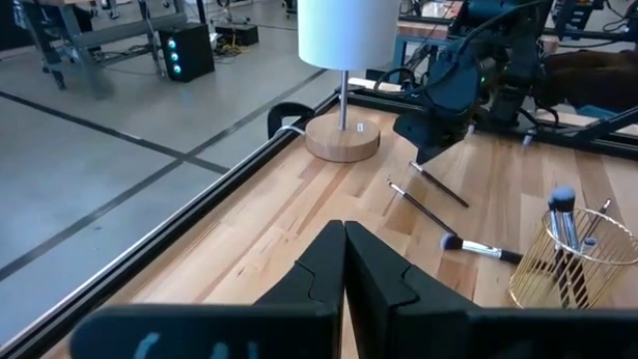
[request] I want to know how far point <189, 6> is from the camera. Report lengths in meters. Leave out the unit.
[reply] 4.021
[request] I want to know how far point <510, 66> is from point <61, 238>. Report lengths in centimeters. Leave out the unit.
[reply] 196.2
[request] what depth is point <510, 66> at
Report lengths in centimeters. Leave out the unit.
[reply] 61.3
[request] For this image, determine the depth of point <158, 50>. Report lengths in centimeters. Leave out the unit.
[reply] 349.0
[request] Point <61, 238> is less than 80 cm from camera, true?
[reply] No.
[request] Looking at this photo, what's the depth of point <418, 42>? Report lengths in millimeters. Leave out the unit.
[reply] 1628
